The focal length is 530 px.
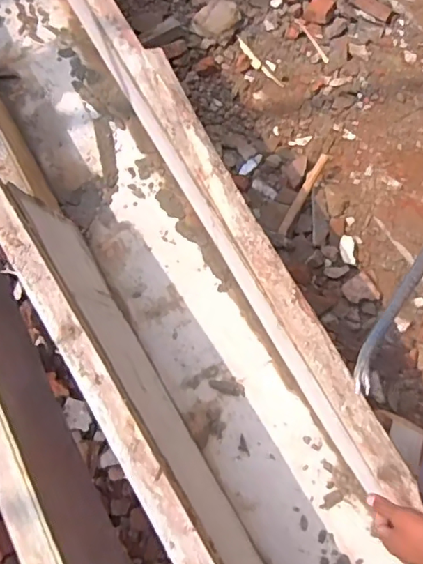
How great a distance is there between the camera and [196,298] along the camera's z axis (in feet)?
4.68

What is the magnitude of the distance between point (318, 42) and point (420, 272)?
4.385 ft

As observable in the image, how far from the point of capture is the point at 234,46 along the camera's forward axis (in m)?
1.71

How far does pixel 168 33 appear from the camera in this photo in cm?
170.5

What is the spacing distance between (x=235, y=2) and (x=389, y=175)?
795 mm

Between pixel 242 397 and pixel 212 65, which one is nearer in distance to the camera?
pixel 242 397

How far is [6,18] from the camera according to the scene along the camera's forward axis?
1.63 m

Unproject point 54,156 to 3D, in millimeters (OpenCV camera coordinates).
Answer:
(-425, -356, 1518)

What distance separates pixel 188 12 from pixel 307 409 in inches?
53.72

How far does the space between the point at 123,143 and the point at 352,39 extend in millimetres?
842

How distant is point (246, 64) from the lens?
1705 millimetres

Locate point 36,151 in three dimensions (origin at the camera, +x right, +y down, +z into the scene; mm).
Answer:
(-475, -370, 1527)

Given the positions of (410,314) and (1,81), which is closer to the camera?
(410,314)

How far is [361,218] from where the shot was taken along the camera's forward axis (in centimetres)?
149.7

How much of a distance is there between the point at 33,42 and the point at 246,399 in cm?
119.9

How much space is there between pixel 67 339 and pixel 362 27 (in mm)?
1379

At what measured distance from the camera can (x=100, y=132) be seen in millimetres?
1549

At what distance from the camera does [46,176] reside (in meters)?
1.49

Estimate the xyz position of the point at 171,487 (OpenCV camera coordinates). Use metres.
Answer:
(-0.063, 0.364, 0.998)

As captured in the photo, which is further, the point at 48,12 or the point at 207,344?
the point at 48,12

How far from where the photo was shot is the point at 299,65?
1.70m
